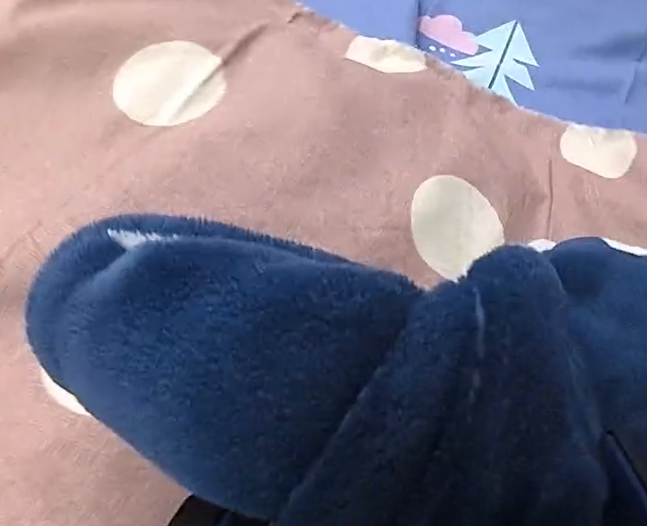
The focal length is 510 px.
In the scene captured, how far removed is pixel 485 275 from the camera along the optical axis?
101 millimetres

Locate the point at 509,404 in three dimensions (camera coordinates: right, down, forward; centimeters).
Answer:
(3.4, 2.6, 8.6)

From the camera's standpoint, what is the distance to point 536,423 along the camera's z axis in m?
0.086

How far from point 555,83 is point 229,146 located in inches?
17.48

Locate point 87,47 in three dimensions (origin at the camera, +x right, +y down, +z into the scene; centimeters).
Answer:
(-15.2, -13.2, 26.8)

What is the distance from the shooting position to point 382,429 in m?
0.081

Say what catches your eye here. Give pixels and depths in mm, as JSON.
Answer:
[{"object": "fleece garment", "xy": [490, 401], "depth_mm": 86}]

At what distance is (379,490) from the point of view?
7.9 centimetres

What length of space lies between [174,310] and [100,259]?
33mm

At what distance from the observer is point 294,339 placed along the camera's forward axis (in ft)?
0.291

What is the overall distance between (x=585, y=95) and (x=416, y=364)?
1.891ft

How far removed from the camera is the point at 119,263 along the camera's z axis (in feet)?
0.356

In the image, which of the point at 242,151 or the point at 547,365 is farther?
the point at 242,151

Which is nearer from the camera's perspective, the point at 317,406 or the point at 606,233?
the point at 317,406

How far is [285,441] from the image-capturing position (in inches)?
3.22

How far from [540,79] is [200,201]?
459mm

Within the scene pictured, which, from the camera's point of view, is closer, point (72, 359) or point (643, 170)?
point (72, 359)

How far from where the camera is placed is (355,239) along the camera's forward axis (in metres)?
0.255
